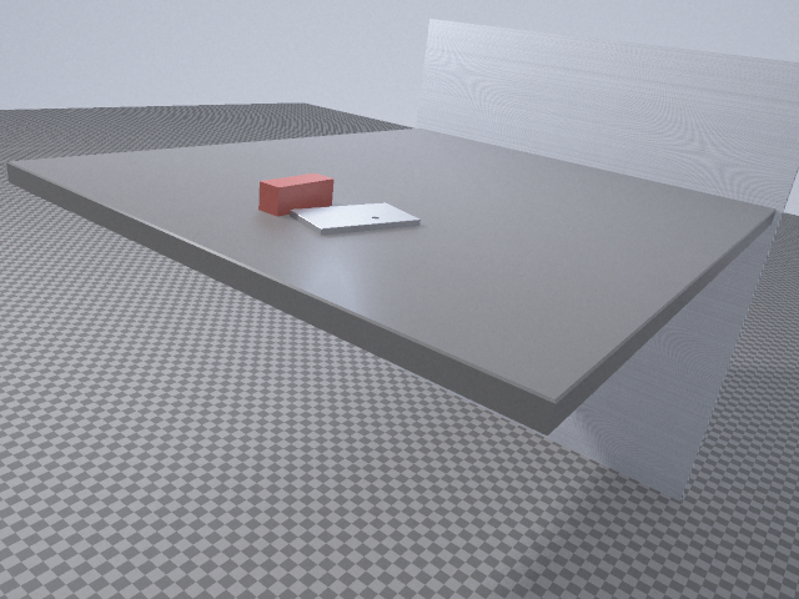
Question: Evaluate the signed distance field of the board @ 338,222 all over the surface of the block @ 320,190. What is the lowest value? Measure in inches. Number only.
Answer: 0.2

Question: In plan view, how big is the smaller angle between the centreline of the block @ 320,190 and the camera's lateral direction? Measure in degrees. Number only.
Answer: 53

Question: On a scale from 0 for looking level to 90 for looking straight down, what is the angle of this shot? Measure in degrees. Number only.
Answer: 23

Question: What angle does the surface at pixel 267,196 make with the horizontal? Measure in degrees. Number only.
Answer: 90

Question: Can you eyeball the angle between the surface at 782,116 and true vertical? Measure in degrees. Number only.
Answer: 0

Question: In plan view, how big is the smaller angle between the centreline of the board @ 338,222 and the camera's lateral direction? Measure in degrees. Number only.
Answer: 36

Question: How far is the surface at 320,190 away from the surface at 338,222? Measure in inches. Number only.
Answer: 3.5

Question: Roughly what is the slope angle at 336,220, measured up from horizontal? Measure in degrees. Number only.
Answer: 1

